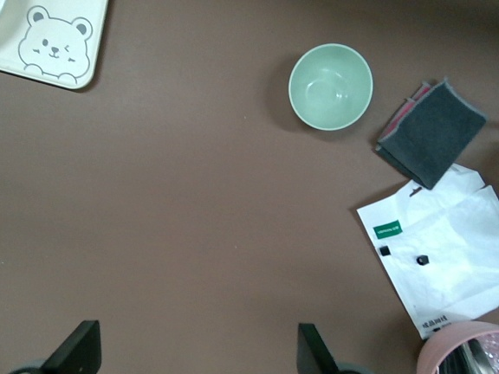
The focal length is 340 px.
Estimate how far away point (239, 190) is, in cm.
55.9
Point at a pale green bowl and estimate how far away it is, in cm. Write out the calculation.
Location: (330, 81)
Edge pixels: (301, 58), (360, 116)
Span in the image = √((360 - 301)² + (116 - 58)²) = 83 px
Actual span ≈ 12.2 cm
Depth = focal length × actual span / span in the image = 340 × 12.2 / 83 = 50.0 cm
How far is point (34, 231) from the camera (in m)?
0.574
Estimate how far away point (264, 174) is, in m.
0.554
